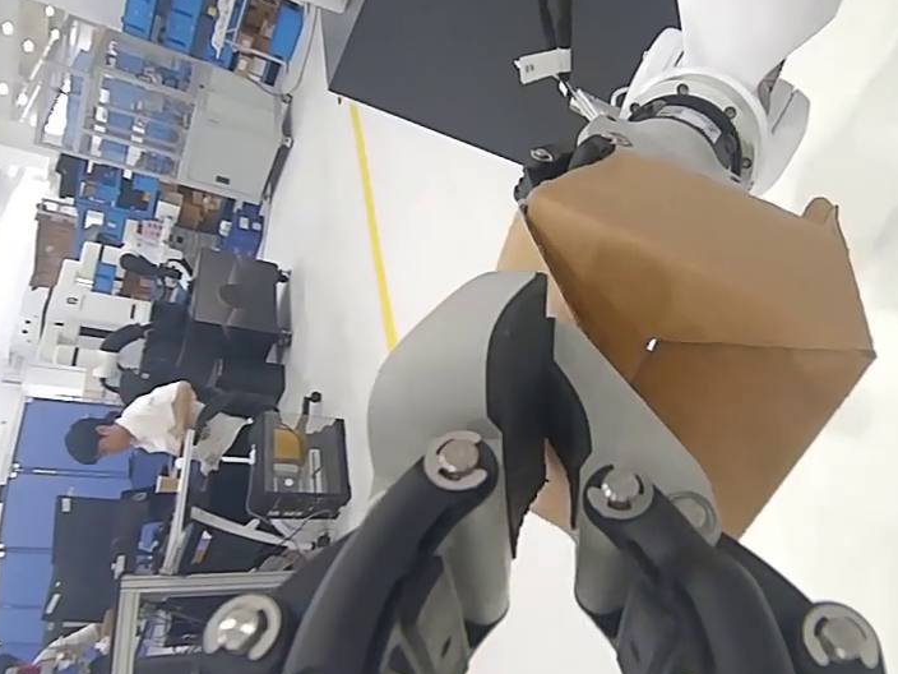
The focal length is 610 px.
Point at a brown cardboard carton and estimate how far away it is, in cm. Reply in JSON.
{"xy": [748, 305], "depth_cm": 13.2}
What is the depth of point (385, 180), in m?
3.301
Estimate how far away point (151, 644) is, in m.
2.912
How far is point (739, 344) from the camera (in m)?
0.134
